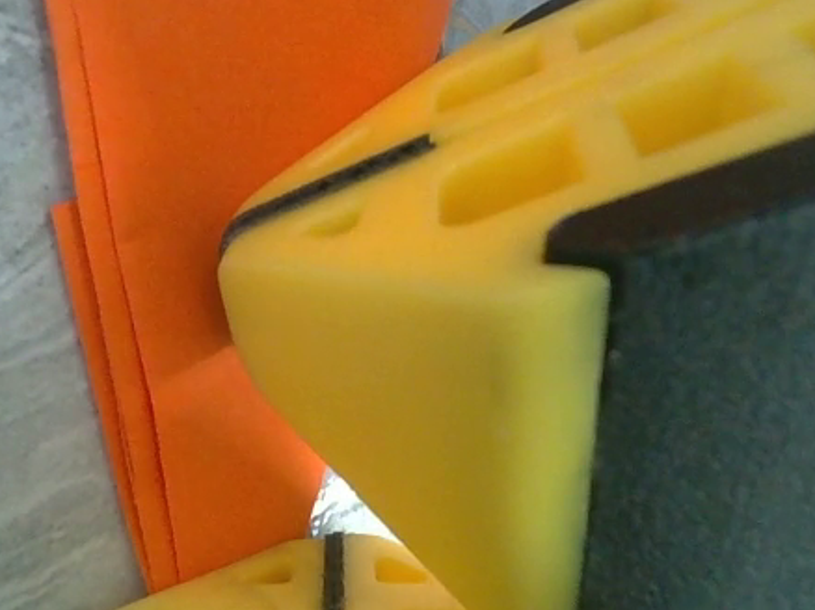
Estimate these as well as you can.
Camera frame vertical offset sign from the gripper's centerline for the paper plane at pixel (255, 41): up
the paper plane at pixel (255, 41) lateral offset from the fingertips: left 0.007 metres
